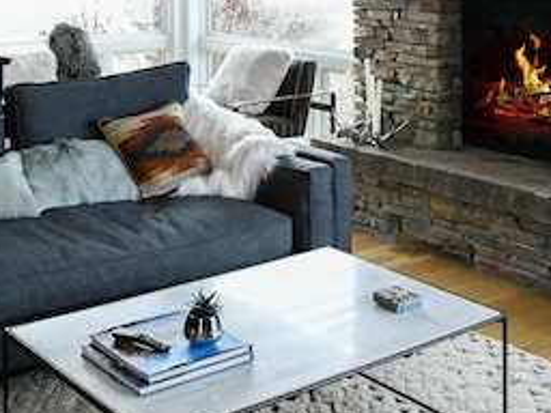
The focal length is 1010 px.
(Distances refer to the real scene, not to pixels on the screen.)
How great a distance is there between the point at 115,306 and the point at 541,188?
227cm

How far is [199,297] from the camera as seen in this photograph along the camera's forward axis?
2751 mm

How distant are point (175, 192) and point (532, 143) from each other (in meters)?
1.90

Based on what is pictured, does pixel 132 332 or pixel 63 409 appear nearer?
pixel 132 332

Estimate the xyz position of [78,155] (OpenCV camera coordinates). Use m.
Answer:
(-0.79, -0.20, 4.00)

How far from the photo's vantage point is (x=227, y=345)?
2.66 metres

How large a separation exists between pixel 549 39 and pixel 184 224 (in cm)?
214

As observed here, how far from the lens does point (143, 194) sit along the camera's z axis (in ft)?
13.3

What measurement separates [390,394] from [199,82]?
4.80 meters

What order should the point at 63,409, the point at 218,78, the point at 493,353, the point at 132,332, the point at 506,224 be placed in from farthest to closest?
the point at 218,78, the point at 506,224, the point at 493,353, the point at 63,409, the point at 132,332

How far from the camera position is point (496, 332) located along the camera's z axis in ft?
13.4

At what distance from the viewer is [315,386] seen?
255cm

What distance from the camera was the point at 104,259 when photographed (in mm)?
3433

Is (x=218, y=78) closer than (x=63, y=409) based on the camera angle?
No

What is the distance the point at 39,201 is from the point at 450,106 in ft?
7.73

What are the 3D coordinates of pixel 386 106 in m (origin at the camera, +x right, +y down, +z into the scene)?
(0.58, -0.53, 5.47)

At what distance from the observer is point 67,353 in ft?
8.70

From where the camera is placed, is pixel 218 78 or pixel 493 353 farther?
pixel 218 78

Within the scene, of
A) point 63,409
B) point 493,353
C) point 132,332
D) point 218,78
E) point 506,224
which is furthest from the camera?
point 218,78

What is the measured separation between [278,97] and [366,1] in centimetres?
81

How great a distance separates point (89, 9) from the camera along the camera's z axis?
747cm

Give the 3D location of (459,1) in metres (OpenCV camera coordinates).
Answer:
(0.91, -1.03, 5.19)

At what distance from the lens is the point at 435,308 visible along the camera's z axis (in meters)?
3.07
